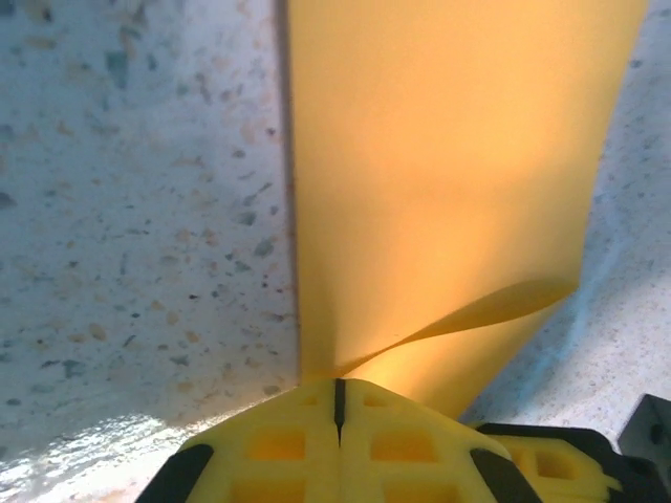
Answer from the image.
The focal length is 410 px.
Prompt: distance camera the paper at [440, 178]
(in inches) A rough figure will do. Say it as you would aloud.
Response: Four inches.

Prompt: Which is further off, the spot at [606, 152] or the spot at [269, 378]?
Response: The spot at [606, 152].

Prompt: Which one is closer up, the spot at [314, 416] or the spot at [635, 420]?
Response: The spot at [314, 416].

